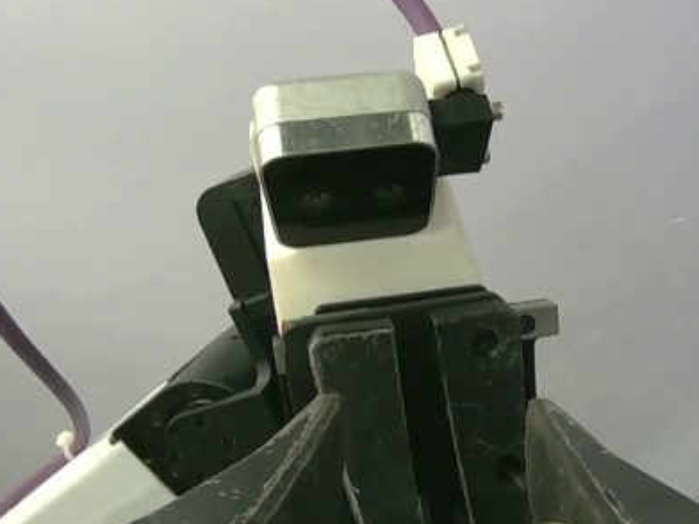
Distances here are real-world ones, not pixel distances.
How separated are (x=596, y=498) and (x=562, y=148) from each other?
27.42 inches

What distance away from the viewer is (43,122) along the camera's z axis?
66.4 centimetres

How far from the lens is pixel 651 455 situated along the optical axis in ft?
2.552

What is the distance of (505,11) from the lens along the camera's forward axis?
0.716 metres

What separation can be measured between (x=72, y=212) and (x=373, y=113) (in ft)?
1.867

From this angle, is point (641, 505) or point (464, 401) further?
point (464, 401)

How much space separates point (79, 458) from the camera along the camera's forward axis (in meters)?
0.331

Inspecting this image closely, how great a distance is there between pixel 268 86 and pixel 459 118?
48mm

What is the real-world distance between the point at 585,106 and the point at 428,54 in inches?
23.72

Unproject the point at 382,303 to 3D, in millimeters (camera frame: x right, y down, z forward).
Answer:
(9, 12, 192)

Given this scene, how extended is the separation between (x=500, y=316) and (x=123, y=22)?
590mm

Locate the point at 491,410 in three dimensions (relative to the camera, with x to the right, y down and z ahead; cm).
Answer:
(3.6, 3.7, 17.1)

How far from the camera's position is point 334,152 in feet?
0.528

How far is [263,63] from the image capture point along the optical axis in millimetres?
686

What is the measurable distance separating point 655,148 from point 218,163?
46.5cm

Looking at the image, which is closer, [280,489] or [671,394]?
[280,489]

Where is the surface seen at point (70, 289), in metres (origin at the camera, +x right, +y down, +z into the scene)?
(-0.253, 0.027, 0.677)

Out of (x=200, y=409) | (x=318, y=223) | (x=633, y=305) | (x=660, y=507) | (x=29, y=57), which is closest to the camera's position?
(x=660, y=507)

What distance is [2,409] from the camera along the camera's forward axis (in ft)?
2.199

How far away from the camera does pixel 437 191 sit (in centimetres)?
19.8

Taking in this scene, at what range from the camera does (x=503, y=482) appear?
92 millimetres

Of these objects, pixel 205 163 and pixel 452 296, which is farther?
pixel 205 163

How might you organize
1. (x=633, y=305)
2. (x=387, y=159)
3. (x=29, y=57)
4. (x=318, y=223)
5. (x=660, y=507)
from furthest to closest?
1. (x=633, y=305)
2. (x=29, y=57)
3. (x=318, y=223)
4. (x=387, y=159)
5. (x=660, y=507)
